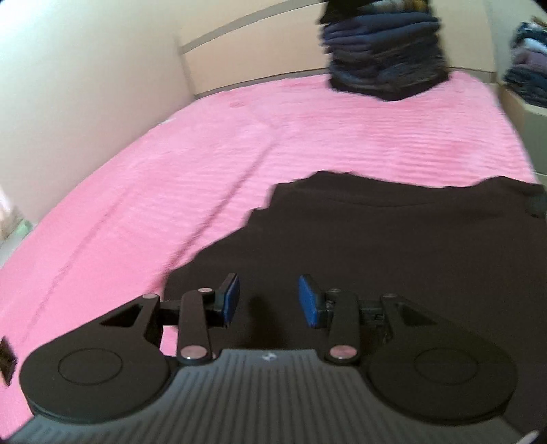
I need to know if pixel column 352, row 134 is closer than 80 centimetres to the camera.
Yep

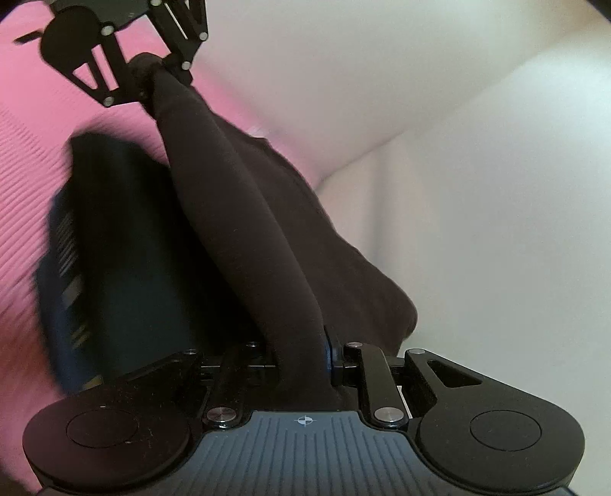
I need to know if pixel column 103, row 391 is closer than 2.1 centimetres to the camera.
Nope

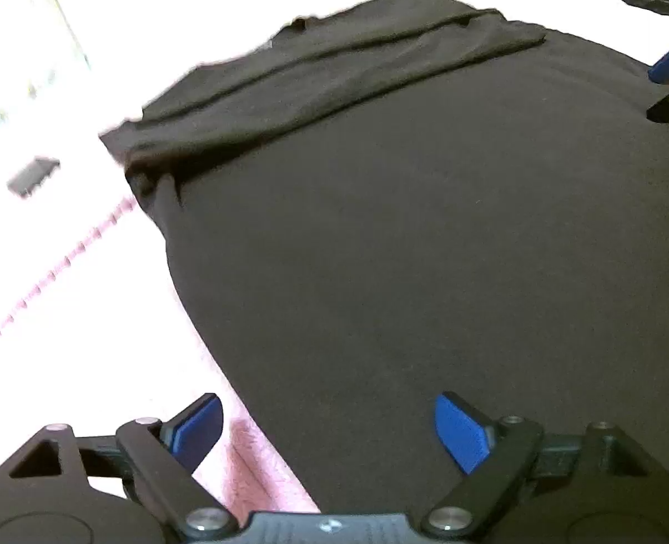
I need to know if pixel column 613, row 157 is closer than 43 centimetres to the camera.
Yep

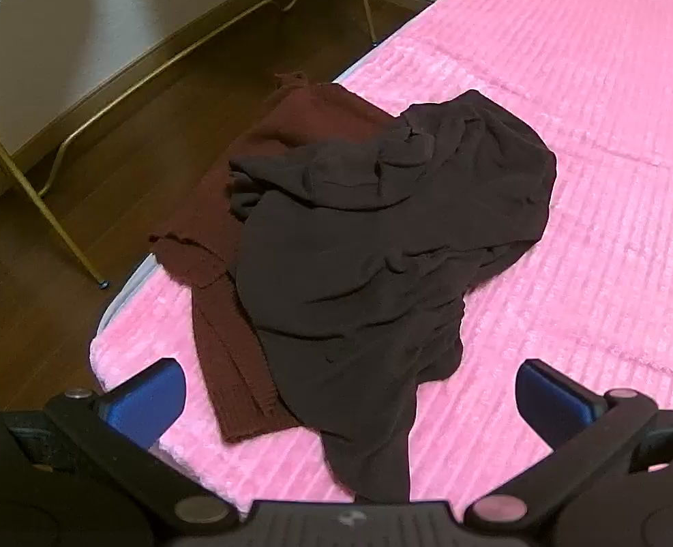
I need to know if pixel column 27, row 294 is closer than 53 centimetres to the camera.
Nope

